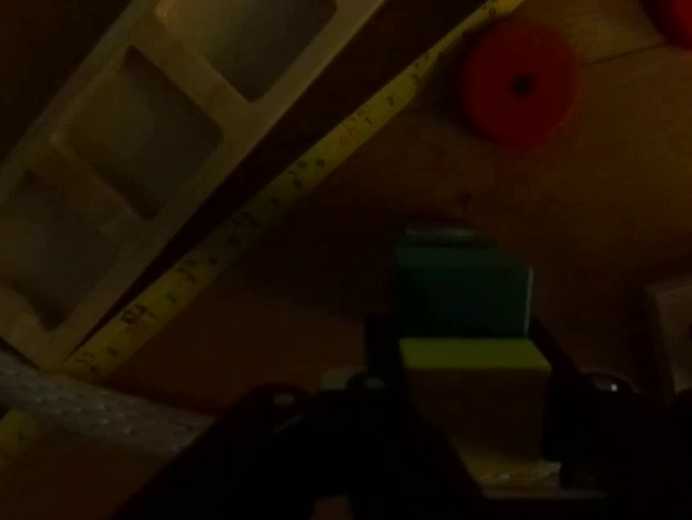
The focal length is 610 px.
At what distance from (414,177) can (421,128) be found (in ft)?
0.053

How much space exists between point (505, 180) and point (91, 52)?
0.447ft

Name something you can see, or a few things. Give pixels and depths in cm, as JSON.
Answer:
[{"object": "wooden tray", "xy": [189, 68], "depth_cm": 18.6}, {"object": "green square blocks", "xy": [464, 301], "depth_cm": 15.1}, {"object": "yellow square block", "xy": [482, 411], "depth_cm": 13.7}]

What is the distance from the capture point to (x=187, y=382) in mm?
221

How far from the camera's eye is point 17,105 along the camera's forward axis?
0.659 feet

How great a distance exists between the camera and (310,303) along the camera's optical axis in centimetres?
21.5

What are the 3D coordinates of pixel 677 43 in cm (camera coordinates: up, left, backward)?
(6.8, -10.4, -19.4)

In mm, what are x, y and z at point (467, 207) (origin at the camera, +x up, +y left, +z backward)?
(18, -41, -208)

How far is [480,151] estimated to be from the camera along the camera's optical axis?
0.670ft

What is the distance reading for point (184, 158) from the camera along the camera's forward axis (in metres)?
0.200

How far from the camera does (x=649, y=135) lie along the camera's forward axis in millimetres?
203

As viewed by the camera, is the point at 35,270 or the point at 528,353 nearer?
the point at 528,353

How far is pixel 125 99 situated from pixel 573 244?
15.6 centimetres

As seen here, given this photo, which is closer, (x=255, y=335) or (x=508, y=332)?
(x=508, y=332)

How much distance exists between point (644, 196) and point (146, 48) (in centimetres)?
16.7

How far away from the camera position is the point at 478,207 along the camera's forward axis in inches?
8.19

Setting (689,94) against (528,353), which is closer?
(528,353)

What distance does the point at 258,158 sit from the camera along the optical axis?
0.204m
